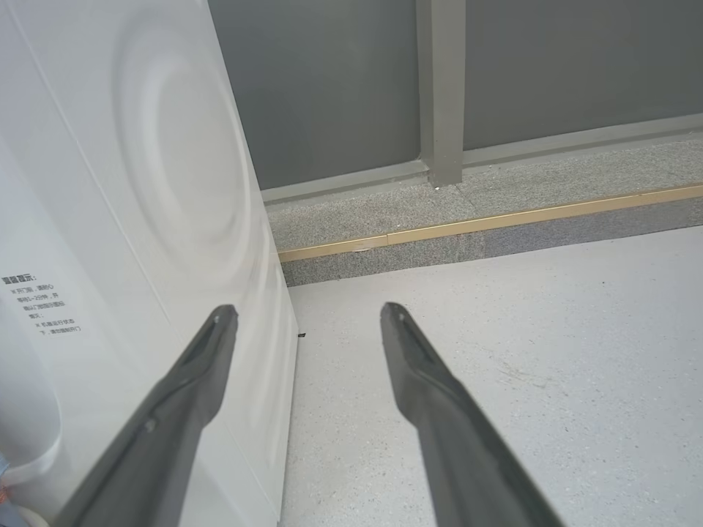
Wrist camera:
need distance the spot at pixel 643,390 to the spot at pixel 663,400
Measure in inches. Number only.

1.2

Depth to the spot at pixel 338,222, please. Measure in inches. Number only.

42.2

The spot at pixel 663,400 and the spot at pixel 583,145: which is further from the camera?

spot at pixel 583,145

